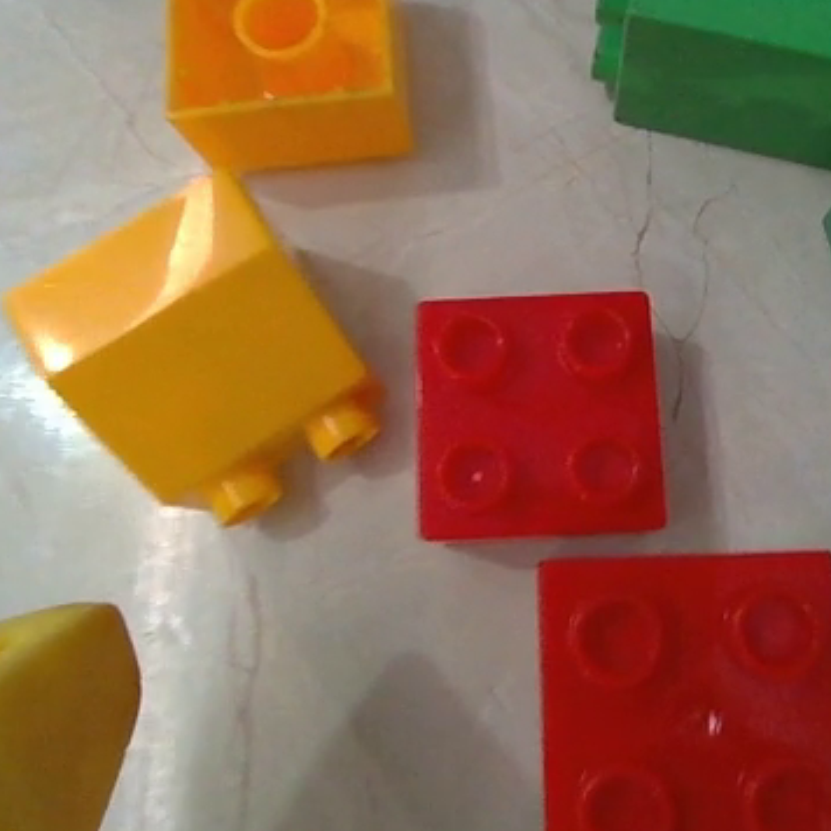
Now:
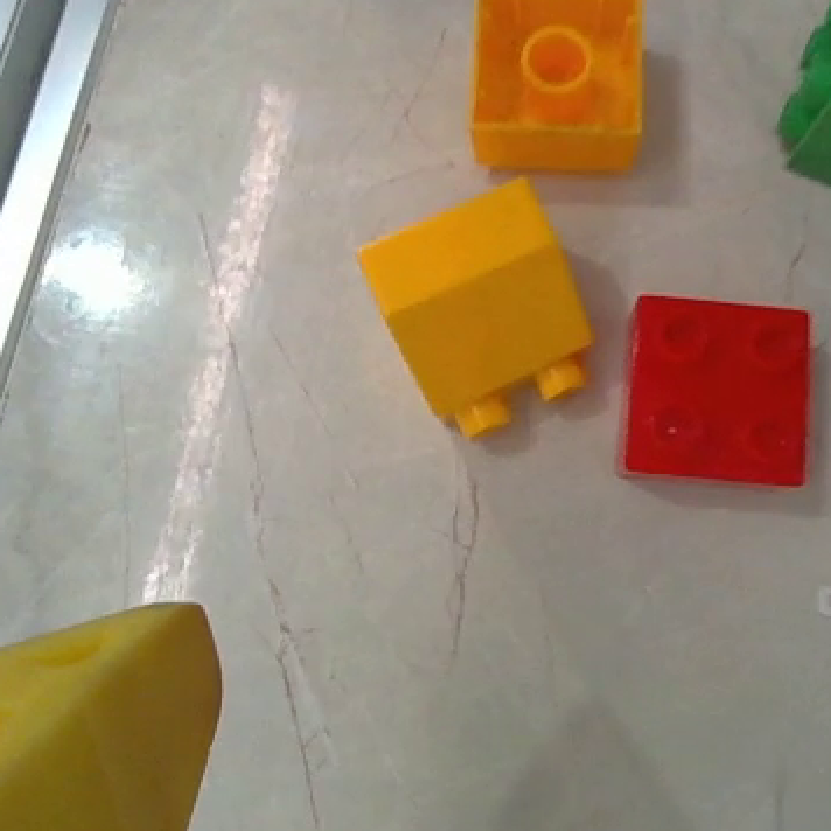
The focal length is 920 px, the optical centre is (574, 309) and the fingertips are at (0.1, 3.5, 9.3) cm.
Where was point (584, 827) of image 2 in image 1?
out of view
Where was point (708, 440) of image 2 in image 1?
[521, 483]
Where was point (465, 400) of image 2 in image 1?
[202, 475]
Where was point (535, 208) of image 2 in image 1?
[243, 206]
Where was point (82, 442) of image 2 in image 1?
out of view
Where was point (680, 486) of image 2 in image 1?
[507, 549]
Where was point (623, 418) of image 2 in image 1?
[418, 468]
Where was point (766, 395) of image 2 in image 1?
[594, 411]
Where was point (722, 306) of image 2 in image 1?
[521, 301]
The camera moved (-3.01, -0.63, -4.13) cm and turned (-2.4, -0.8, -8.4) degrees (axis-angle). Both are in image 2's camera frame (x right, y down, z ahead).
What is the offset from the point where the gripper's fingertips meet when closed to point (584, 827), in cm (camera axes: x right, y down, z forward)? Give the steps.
Same point in image 1: out of view, so can't triangulate
Depth by eye ≈ 16.2 cm
Right of the camera = (x − centre x) × depth / focal length = (584 − 574) × 16.2 / 920 = 0.2 cm
Down from the camera = (y − centre y) × depth / focal length = (827 − 309) × 16.2 / 920 = 9.1 cm
Offset = (right, down, depth) − fingertips = (0.2, 9.1, 16.2) − (0.1, 3.5, 9.3) = (0.1, 5.6, 6.9) cm
Between the fingers? no
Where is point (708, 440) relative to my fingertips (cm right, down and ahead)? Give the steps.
Same point in image 1: (521, 483)
Lens distortion: small
Without the rotation = (521, 483) rotated by (2.4, 0.8, 8.4) degrees = (512, 435)
Disparity in x = 512 − 708 = -196 px
Pixels from centre = 512 − 574 = -62 px
Depth = (focal length × move right − pixels from centre × move ahead) / disparity = (920 × (-3.01) − (-62) × (-4.13)) / (-196) = (-2769.2 − 256.06) / (-196) = -3025.26 / (-196) = 15.4 cm
Right of the camera = (x − centre x) × depth / focal length = (708 − 574) × 15.4 / 920 = 2.2 cm
Down from the camera = (y − centre y) × depth / focal length = (440 − 309) × 15.4 / 920 = 2.2 cm
Offset = (right, down, depth) − fingertips = (2.2, 2.2, 15.4) − (0.1, 3.5, 9.3) = (2.1, -1.3, 6.1) cm
Between the fingers? no
